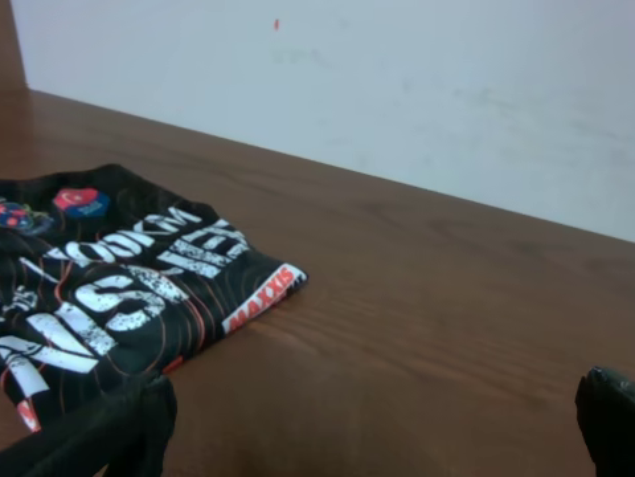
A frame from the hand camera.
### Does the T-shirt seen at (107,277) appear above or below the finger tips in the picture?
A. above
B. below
A

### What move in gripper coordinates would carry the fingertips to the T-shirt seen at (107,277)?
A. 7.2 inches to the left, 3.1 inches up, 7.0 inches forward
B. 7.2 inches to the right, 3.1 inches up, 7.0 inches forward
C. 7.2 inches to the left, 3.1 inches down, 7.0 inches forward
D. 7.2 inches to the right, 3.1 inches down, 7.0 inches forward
C

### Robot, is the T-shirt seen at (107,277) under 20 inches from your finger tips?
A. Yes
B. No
A

